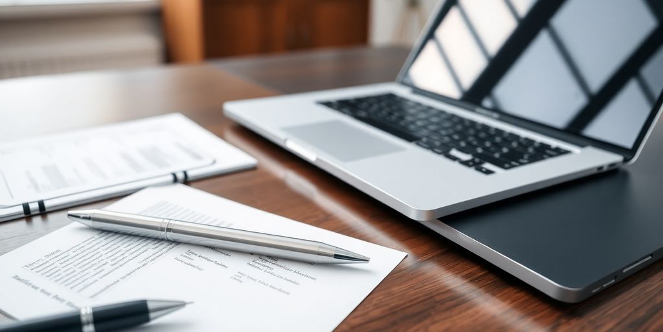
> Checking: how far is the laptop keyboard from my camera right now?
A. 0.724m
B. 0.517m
A
